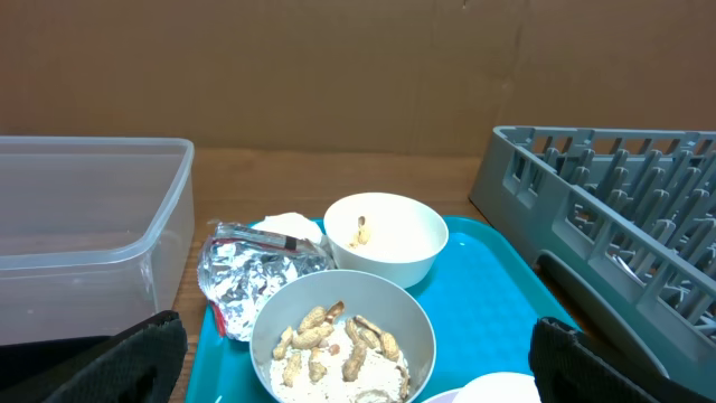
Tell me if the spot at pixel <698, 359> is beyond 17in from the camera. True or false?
false
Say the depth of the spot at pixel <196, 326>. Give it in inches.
Roughly 11.4in from the viewpoint.
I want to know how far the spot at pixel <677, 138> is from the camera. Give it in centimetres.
Its depth is about 53.9cm.
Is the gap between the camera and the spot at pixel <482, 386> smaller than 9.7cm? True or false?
false
